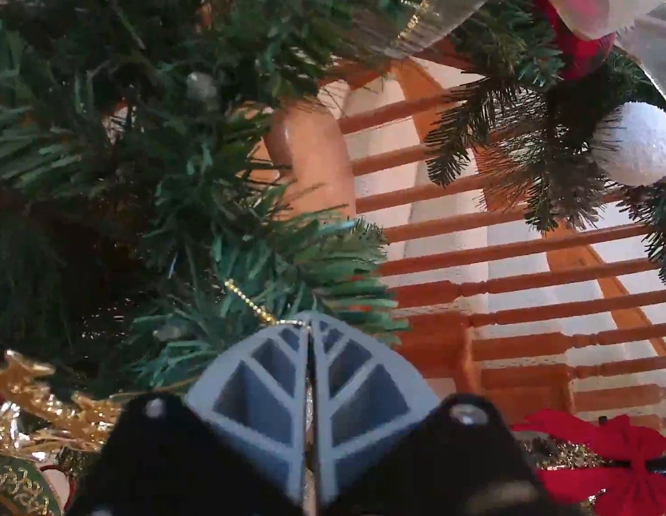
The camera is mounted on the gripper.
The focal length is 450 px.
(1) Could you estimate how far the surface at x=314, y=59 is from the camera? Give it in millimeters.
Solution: 109
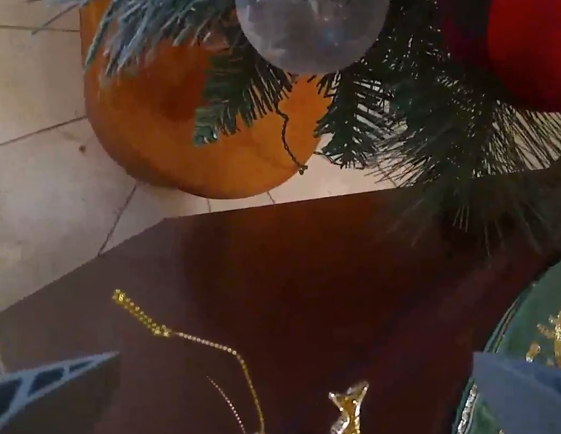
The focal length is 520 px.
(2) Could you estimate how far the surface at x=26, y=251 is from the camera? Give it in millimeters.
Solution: 730
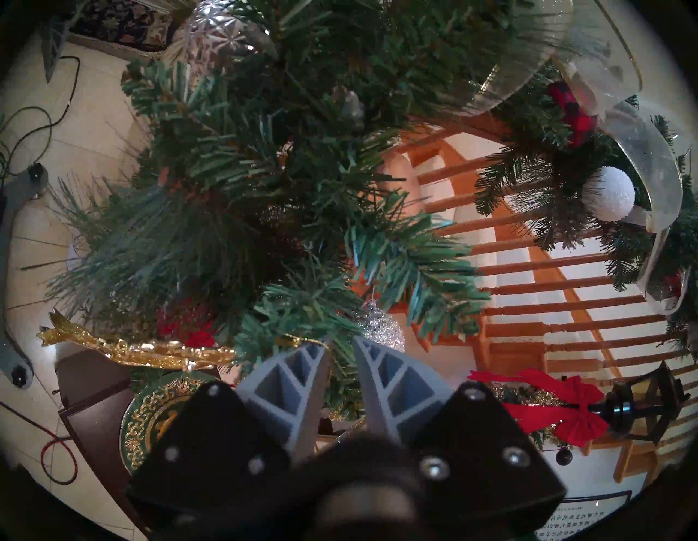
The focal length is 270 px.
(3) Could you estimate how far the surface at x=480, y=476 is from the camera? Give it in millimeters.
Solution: 47
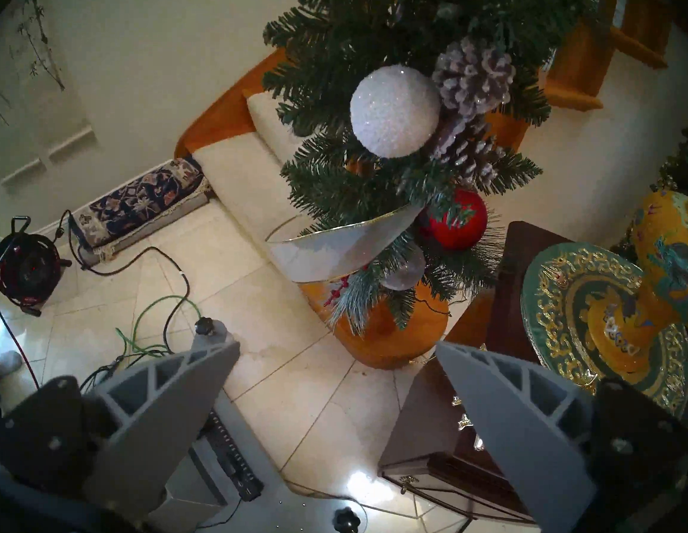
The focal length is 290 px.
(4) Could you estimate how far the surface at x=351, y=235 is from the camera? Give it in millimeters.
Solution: 304
